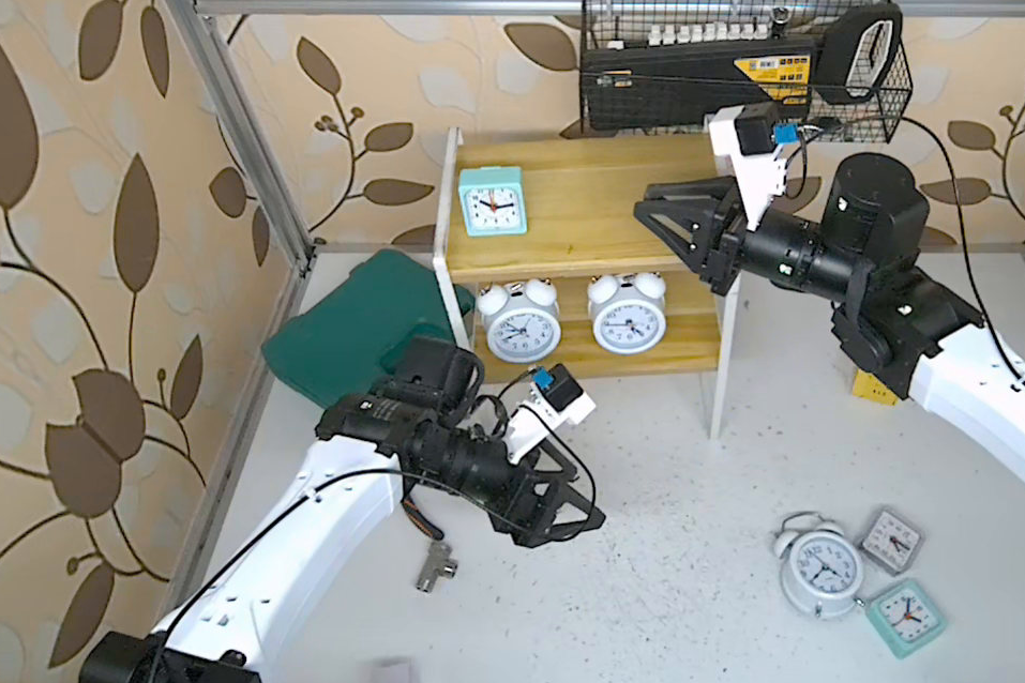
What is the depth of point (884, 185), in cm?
56.2
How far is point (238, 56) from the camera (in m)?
1.015
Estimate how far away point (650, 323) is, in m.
0.873
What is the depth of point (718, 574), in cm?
90.6
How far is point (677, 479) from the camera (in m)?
0.982
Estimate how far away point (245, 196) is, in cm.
113.5
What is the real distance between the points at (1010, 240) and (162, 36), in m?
1.227
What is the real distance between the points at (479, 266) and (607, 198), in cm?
15.4
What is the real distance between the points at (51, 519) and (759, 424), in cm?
77.4
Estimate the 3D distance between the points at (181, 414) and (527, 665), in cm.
52.2
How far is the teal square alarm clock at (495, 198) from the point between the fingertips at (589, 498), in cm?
30.5
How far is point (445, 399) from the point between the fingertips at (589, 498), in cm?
19.5
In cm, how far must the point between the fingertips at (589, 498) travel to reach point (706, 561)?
21.8
